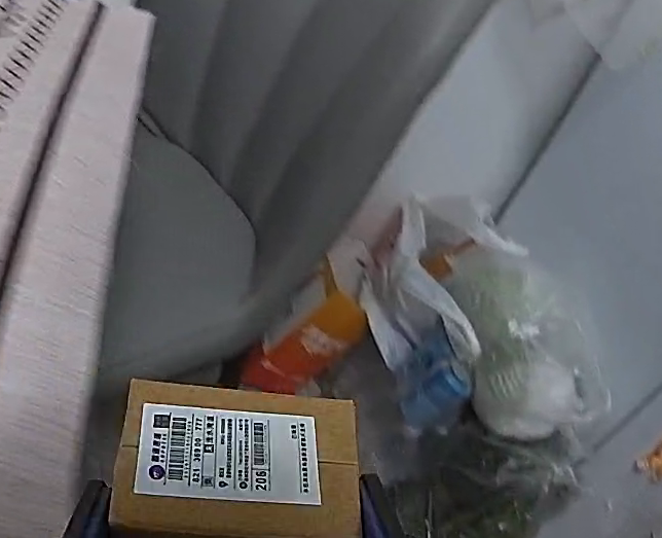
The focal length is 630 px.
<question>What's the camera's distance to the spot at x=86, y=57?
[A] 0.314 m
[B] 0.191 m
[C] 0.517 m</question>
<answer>[A] 0.314 m</answer>
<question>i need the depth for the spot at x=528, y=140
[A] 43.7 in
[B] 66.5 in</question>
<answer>[A] 43.7 in</answer>
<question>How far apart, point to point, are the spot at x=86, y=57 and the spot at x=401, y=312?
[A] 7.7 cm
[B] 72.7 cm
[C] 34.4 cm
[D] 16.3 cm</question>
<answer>[B] 72.7 cm</answer>
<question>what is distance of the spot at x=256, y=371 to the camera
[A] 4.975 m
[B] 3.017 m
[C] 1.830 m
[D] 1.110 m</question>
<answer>[D] 1.110 m</answer>
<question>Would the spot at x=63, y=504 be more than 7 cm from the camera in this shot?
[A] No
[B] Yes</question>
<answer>[B] Yes</answer>
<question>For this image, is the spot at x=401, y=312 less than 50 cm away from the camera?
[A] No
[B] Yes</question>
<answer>[A] No</answer>
